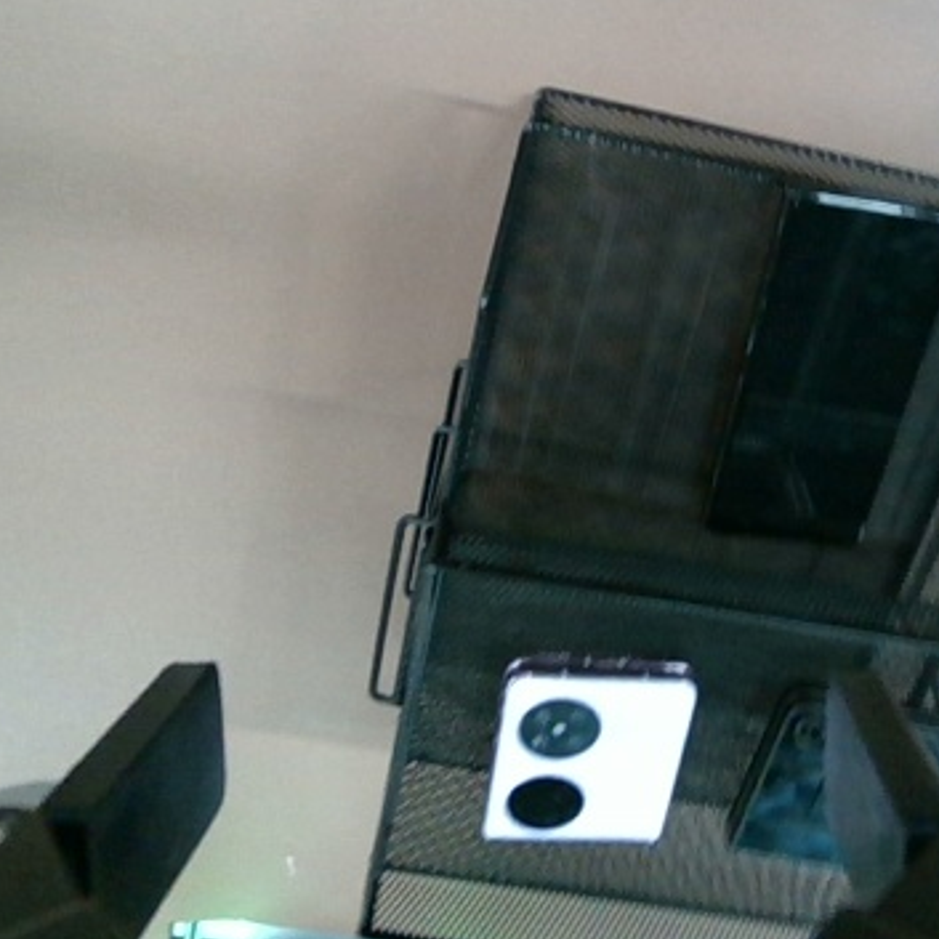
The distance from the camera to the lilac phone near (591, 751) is 395 mm.
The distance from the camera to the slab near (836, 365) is 466 mm.
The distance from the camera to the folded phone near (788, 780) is 423 mm.
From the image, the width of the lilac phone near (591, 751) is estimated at 72 mm.
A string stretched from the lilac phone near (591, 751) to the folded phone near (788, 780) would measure 89 mm.
